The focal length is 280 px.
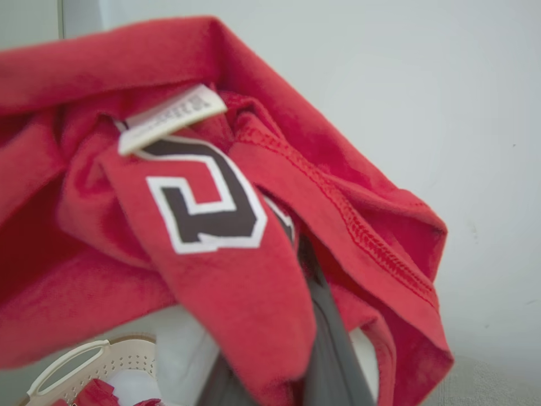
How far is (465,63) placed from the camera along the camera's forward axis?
42.5 cm

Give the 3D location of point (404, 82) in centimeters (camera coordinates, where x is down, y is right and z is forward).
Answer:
(-18.6, 20.5, 41.8)

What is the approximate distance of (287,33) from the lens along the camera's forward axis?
1.463ft

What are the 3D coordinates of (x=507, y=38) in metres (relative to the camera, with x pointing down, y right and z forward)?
(-0.256, 0.364, 0.397)

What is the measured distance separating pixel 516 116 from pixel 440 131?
0.399ft

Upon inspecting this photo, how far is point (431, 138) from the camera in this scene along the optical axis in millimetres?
405

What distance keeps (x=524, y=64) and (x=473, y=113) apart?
118mm

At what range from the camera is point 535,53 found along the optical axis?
1.251 feet

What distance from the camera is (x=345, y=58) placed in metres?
0.44

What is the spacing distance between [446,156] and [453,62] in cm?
16.3

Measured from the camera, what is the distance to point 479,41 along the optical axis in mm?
417

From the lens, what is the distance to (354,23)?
0.44 metres

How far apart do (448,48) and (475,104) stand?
0.363 feet

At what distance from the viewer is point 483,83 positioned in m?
0.41

